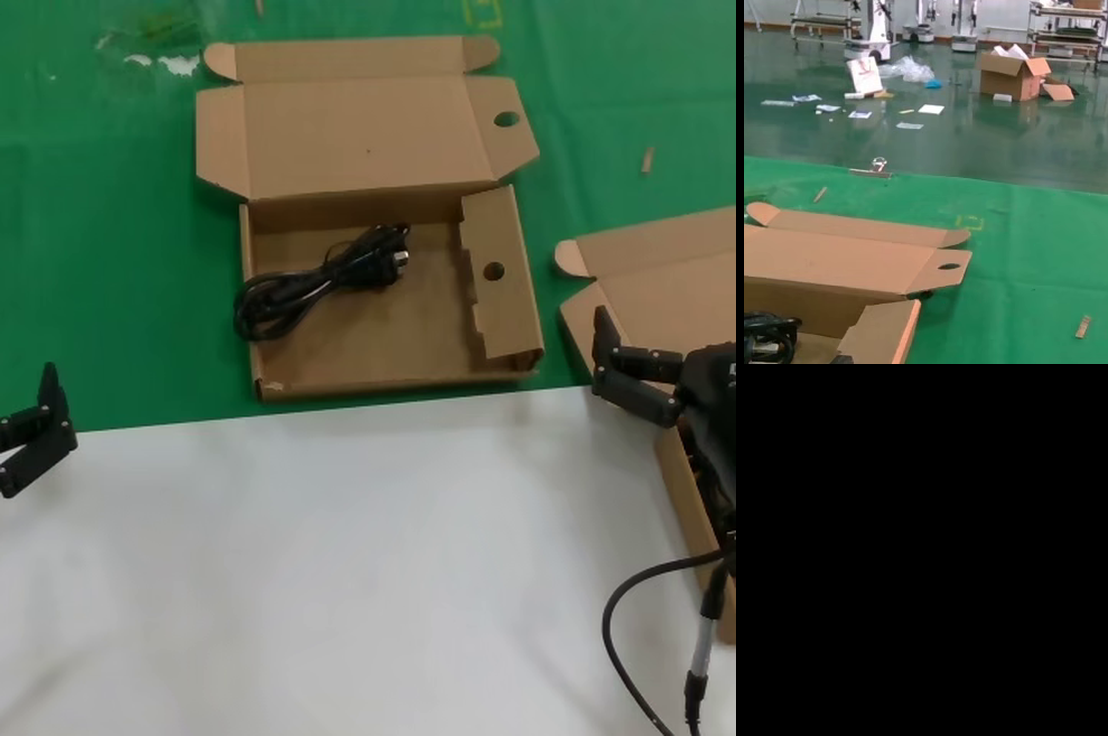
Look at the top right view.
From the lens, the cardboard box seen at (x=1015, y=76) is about 396.1cm away.
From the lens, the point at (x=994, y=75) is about 410.1cm away.
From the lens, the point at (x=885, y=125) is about 339.0cm away.
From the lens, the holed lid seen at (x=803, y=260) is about 47.6cm away.
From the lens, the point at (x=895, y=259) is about 49.8cm away.
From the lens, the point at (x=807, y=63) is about 499.8cm away.
